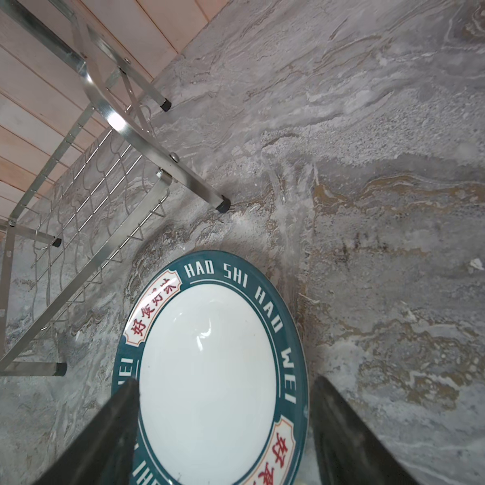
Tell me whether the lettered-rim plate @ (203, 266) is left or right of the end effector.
left

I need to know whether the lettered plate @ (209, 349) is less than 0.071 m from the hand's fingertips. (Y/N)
N

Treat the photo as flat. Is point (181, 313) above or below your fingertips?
above

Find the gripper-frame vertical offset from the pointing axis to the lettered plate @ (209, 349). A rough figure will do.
4 in down

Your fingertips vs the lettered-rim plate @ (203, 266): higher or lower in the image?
lower

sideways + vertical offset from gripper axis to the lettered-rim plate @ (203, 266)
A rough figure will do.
1 in to the left; 2 in down

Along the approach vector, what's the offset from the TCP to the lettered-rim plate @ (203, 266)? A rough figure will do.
6 in

